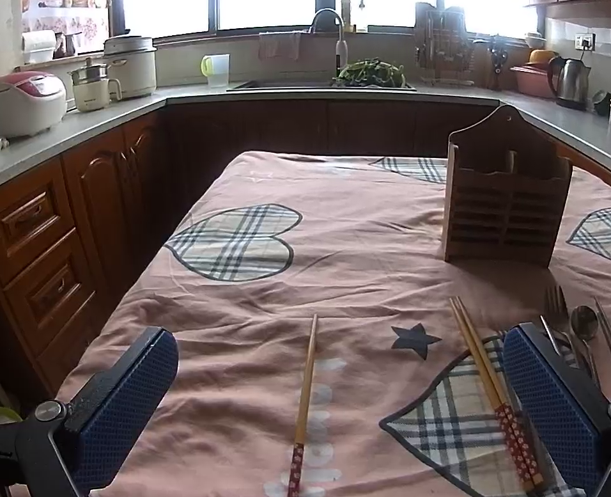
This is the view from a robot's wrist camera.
In this image, the depth of pixel (596, 167) is roughly 75.6 cm.
The depth of pixel (151, 272) is 44.2 cm.
In camera coordinates, pixel (453, 316) has a depth of 36.6 cm.
